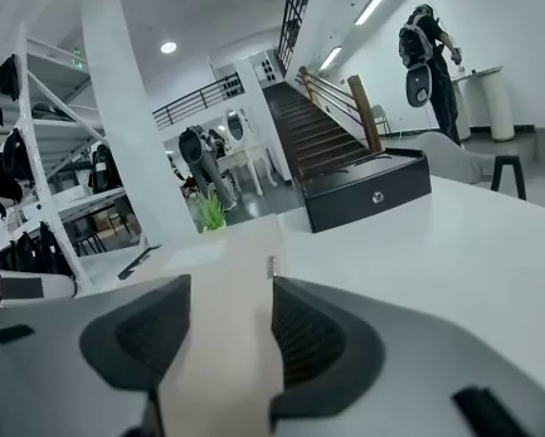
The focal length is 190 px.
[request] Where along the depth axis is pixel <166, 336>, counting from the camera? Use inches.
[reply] 3.0 inches
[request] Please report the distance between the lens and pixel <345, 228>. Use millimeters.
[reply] 333 millimeters
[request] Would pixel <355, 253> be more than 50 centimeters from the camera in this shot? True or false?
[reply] false
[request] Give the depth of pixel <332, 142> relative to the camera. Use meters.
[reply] 3.436 meters
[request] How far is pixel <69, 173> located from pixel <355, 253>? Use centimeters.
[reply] 718.9 centimeters
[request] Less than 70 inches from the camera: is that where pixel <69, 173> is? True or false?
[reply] false
